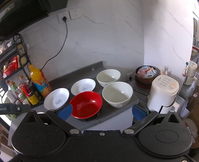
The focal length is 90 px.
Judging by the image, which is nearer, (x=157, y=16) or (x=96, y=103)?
(x=96, y=103)

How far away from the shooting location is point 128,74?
3.622ft

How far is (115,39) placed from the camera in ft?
2.65

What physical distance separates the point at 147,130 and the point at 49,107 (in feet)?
2.08

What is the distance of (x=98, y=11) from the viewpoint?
611 millimetres

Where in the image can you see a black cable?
(63, 45)

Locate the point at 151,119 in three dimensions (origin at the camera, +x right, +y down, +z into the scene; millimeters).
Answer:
(44, 33, 68)

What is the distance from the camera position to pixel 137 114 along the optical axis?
108mm

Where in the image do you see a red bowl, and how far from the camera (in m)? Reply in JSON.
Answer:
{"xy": [86, 104], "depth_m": 0.495}

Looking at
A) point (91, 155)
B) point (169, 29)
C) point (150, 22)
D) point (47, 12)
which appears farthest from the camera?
point (150, 22)

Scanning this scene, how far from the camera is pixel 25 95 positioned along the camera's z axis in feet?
1.77

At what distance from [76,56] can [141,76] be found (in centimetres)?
64.6

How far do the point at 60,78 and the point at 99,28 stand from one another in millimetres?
553

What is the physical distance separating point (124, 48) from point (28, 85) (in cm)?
94.3

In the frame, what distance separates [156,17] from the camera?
0.61m

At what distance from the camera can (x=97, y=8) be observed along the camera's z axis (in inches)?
23.30

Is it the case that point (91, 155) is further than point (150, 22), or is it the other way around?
point (150, 22)

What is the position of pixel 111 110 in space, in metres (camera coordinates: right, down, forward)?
(0.048, 0.148, 0.467)

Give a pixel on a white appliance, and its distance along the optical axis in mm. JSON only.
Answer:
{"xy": [163, 93], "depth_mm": 493}

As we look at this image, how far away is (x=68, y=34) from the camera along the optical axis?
2.040 ft
